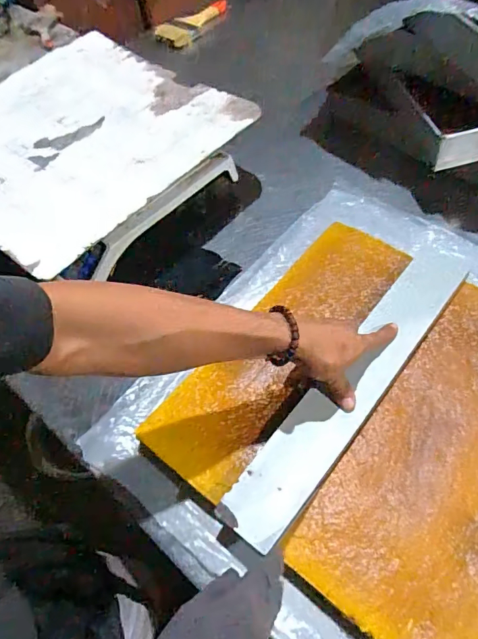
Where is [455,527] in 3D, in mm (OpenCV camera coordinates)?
(218, 210, 413)

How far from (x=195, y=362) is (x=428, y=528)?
286 millimetres

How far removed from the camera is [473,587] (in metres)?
0.38

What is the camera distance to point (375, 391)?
1.604 feet

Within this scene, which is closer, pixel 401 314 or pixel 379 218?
pixel 401 314

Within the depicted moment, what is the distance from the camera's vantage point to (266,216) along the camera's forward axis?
731 mm

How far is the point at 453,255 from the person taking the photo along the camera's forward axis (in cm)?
61.4

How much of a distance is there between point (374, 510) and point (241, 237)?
1.470ft

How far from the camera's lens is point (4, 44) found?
1.41 metres

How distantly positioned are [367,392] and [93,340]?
0.980 ft

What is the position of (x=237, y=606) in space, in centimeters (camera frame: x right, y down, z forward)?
(0.0, 29.3, 43.5)

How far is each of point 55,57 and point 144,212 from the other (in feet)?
1.40

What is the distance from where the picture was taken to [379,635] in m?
0.37

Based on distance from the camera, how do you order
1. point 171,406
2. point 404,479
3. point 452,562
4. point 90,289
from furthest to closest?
point 171,406 → point 404,479 → point 452,562 → point 90,289

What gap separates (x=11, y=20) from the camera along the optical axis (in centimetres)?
139.1

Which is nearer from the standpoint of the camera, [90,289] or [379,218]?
[90,289]

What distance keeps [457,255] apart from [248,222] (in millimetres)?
324

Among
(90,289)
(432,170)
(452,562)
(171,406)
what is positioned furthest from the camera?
(432,170)

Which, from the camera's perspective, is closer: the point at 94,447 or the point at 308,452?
the point at 308,452

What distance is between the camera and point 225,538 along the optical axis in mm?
476

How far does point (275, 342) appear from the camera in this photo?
40.5cm

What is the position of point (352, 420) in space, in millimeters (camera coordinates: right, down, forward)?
(126, 113, 473)

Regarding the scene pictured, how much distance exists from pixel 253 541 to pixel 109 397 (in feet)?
0.93
